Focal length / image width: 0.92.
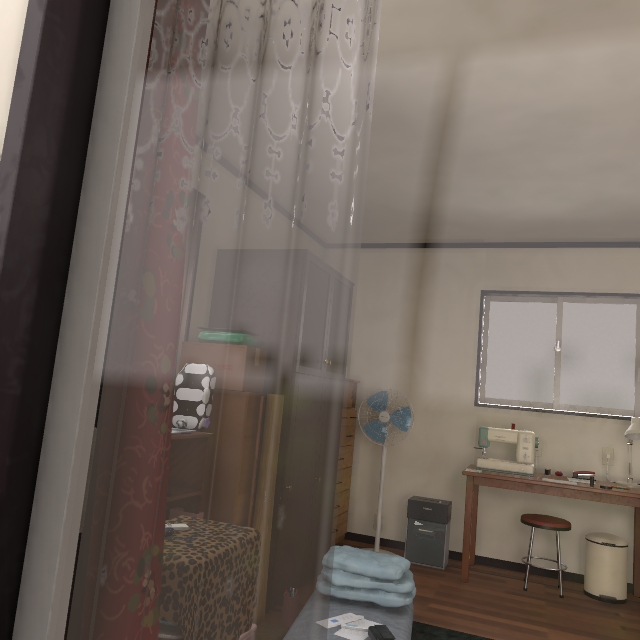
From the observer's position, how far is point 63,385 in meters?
0.531

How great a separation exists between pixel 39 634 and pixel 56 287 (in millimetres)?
310

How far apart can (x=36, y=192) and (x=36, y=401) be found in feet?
0.630

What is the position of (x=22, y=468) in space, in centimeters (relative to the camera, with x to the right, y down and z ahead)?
(-27.0, 13.5, 51.6)

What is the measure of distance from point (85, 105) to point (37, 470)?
0.358 metres

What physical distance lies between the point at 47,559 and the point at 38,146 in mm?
372

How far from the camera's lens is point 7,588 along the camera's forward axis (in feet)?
1.661

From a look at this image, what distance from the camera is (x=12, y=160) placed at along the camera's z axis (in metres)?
0.502

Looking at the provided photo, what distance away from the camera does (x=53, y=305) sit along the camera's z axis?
54.1cm

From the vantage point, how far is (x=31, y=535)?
1.696 feet

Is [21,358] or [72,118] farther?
[72,118]

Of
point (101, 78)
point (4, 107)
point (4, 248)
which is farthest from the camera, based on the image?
point (101, 78)

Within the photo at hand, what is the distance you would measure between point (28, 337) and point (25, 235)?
92 millimetres

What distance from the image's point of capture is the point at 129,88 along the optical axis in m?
0.563

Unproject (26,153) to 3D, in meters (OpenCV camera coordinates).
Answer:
(-0.261, -0.148, 0.506)

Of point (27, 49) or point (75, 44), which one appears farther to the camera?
point (75, 44)

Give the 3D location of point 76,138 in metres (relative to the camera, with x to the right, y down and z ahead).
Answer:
(-0.239, -0.179, 0.559)

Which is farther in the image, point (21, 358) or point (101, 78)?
point (101, 78)

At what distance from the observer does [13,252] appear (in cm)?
49.8

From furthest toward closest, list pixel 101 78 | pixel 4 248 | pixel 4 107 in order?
1. pixel 101 78
2. pixel 4 107
3. pixel 4 248

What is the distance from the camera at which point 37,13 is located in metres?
0.521

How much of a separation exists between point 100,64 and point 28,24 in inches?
2.99

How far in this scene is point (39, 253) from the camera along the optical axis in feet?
1.718
